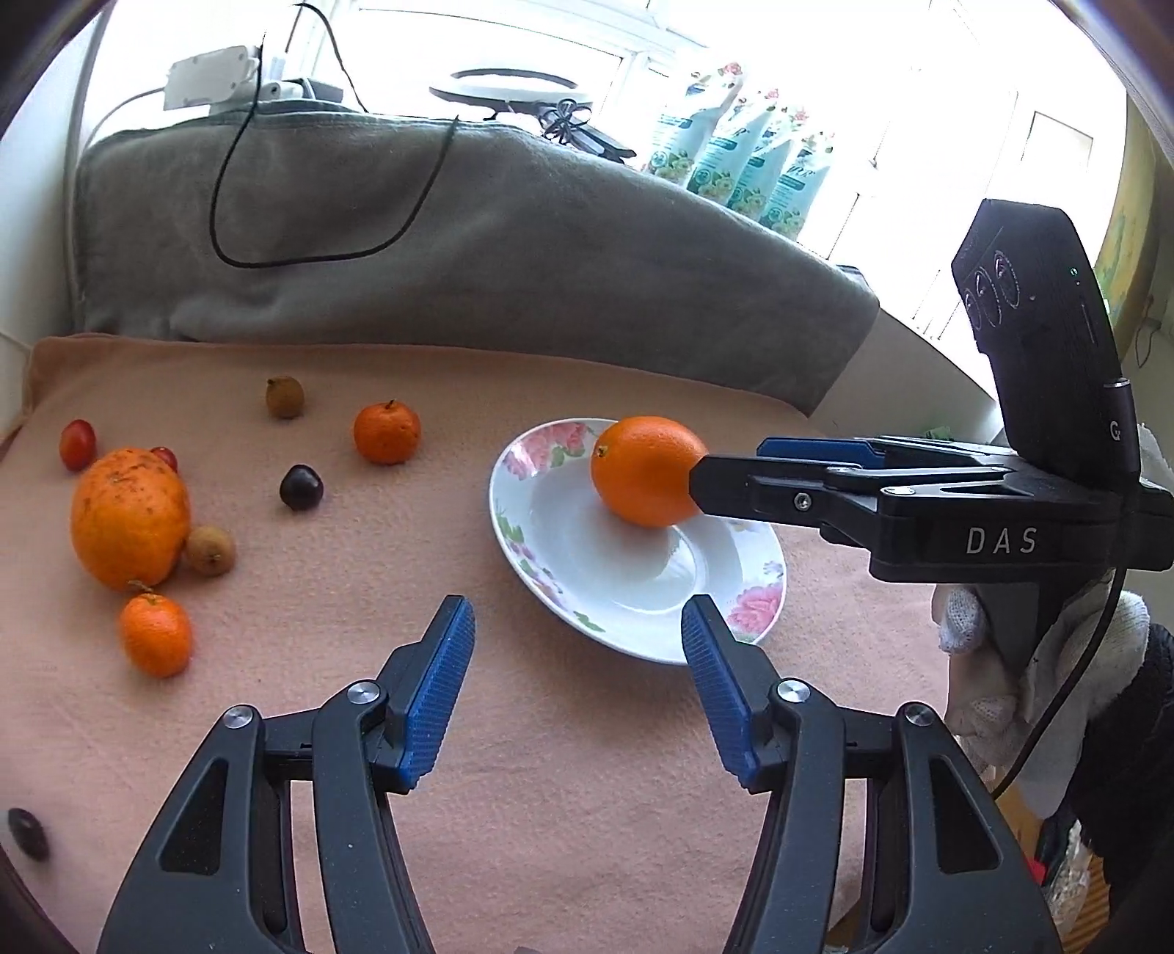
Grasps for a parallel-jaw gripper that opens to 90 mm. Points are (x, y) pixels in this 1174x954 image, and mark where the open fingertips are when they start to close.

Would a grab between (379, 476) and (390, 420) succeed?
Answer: Yes

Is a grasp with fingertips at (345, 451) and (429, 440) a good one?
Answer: Yes

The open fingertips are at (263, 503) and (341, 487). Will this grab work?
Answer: Yes

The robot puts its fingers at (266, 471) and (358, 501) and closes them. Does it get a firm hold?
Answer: Yes

